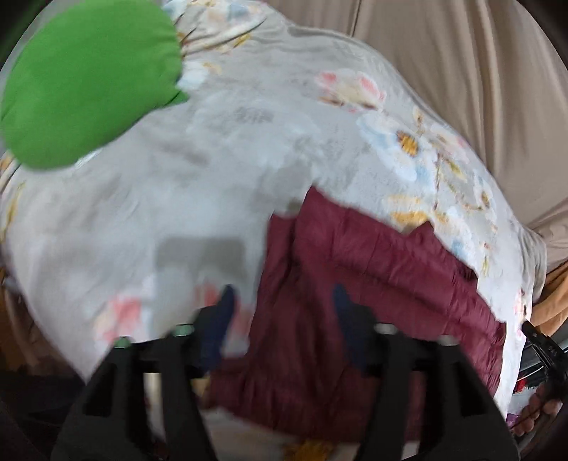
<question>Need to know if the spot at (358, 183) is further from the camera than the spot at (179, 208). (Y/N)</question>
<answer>Y</answer>
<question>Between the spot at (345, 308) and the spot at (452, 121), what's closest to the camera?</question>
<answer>The spot at (345, 308)</answer>
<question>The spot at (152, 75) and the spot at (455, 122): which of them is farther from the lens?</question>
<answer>The spot at (455, 122)</answer>
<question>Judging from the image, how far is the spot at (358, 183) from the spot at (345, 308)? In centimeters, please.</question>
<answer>~24.8 centimeters</answer>
